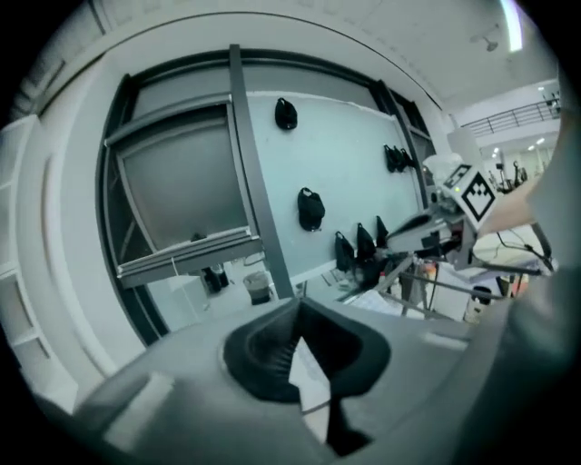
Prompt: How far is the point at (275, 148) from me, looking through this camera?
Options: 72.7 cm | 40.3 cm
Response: 72.7 cm

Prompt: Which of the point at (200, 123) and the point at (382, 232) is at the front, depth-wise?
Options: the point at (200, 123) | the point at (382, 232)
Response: the point at (200, 123)

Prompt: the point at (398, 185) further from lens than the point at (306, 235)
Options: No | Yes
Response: Yes

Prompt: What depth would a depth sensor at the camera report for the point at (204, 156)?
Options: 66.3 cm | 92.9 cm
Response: 66.3 cm

